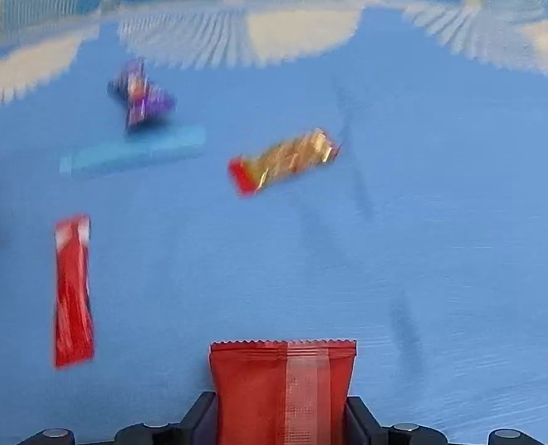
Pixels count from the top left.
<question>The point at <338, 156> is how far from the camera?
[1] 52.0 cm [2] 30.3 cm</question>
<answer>[2] 30.3 cm</answer>
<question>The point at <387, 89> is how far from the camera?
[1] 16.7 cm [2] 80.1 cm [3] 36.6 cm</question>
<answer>[3] 36.6 cm</answer>
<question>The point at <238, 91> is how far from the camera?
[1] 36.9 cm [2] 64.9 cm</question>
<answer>[1] 36.9 cm</answer>
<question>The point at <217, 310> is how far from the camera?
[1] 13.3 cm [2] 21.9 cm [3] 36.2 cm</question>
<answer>[2] 21.9 cm</answer>
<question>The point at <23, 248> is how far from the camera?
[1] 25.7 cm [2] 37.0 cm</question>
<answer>[1] 25.7 cm</answer>
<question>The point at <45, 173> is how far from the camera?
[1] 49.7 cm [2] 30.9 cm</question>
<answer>[2] 30.9 cm</answer>
